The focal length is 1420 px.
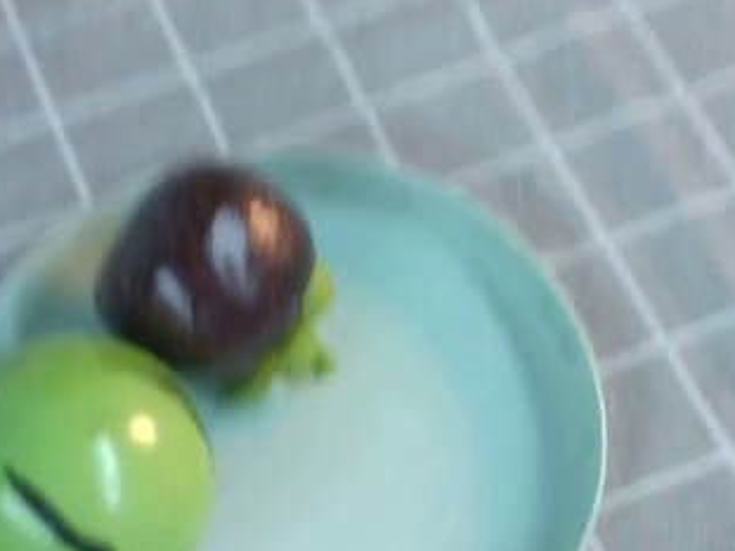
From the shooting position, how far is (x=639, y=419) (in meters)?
0.440

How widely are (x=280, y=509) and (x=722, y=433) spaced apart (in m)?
0.136

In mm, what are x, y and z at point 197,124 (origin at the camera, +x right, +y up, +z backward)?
(-60, 53, -502)

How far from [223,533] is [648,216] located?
0.572ft

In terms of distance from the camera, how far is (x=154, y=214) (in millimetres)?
402

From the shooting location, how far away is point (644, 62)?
505 mm

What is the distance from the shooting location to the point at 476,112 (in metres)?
0.499

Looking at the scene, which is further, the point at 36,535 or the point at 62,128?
the point at 62,128

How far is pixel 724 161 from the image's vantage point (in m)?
0.484

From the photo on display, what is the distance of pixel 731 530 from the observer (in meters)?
0.422

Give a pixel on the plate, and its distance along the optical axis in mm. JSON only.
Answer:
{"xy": [502, 474], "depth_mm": 428}

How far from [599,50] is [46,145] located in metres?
0.196

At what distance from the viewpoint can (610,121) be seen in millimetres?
493

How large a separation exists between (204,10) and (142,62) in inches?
1.21

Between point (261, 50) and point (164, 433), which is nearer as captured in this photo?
point (164, 433)

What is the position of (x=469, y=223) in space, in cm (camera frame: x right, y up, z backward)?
(3.2, 1.7, -45.9)

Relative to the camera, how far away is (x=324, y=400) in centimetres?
44.3
